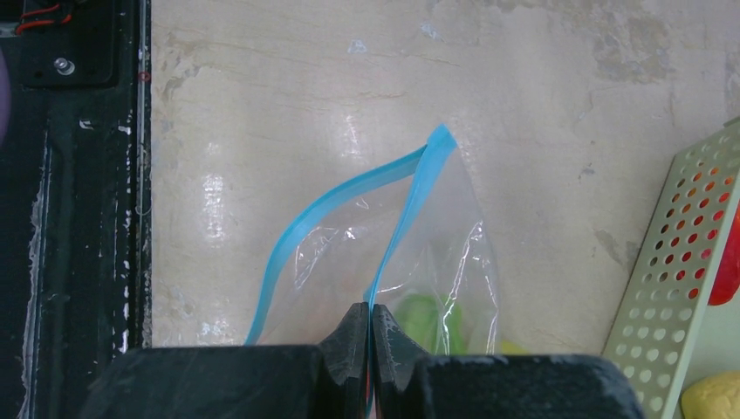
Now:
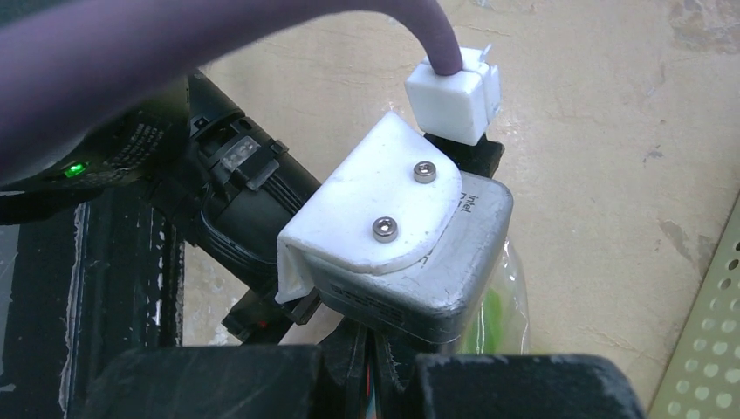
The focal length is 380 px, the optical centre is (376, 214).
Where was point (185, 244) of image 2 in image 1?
[151, 272]
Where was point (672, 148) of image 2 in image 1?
[601, 166]
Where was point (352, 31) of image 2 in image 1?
[313, 60]
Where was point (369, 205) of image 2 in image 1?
moved
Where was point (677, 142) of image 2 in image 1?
[605, 160]
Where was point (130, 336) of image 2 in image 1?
[95, 370]
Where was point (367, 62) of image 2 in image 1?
[328, 89]
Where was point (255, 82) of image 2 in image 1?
[218, 109]
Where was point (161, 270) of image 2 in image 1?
[126, 299]
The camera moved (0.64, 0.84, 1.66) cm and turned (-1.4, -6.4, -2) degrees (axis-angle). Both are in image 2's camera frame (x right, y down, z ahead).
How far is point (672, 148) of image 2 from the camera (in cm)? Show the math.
Same point in image 1: (601, 166)
Lens distortion: small
With the camera's turn undone = (601, 166) rotated by (1.4, 6.4, 2) degrees = (665, 162)
Shift in y = 162 - 148 = 14 px
Pixels from centre = 162 - 214 = -52 px
Depth = (focal length * move down - pixels from centre * move ahead) / shift = (380 * 0.84 - (-52) * 1.66) / 14 = (319.2 - (-86.32)) / 14 = 405.52 / 14 = 29.0 cm
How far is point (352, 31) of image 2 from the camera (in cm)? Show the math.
Same point in image 1: (313, 60)
Lens distortion: small
With the camera's turn undone = (313, 60) rotated by (1.4, 6.4, 2) degrees = (361, 50)
Shift in y = 50 - 31 = 19 px
Pixels from centre = 50 - 214 = -164 px
Depth = (focal length * move down - pixels from centre * move ahead) / shift = (380 * 0.84 - (-164) * 1.66) / 19 = (319.2 - (-272.24)) / 19 = 591.44 / 19 = 31.1 cm
